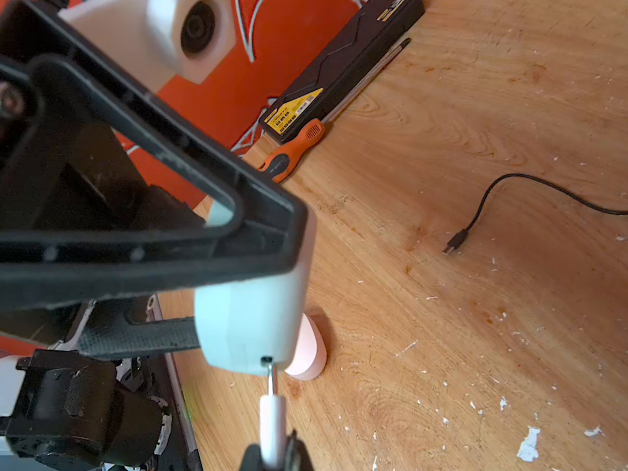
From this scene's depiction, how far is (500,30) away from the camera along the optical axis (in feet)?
1.428

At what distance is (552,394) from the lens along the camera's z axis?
24.5cm

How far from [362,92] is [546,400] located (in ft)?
1.268

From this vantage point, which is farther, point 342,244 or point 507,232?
point 342,244

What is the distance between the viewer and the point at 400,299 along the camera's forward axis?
32.6cm

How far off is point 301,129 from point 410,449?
37.8 cm

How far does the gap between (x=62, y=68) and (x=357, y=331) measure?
295mm

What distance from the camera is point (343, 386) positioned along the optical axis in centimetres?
31.0

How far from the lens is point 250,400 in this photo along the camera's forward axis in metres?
0.346

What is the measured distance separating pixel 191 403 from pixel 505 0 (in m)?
0.546

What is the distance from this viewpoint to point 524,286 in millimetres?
285

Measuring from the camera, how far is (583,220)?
0.953 ft

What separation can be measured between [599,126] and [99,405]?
0.459 meters

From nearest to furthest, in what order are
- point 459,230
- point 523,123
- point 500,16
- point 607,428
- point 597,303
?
point 607,428 < point 597,303 < point 459,230 < point 523,123 < point 500,16

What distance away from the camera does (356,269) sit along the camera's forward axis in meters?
0.365

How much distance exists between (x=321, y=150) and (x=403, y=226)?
173 mm

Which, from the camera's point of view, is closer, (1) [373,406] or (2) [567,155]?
(1) [373,406]

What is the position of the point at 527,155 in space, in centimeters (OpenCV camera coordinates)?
(17.9, -6.3, 34.0)

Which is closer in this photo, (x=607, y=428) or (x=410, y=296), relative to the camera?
(x=607, y=428)

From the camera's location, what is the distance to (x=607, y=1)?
0.383 metres

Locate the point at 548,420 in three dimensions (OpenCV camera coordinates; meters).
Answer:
(0.141, 0.106, 0.239)

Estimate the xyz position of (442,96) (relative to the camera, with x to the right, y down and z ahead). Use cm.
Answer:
(13.7, -14.1, 42.8)

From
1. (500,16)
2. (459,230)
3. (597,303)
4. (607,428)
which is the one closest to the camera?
(607,428)
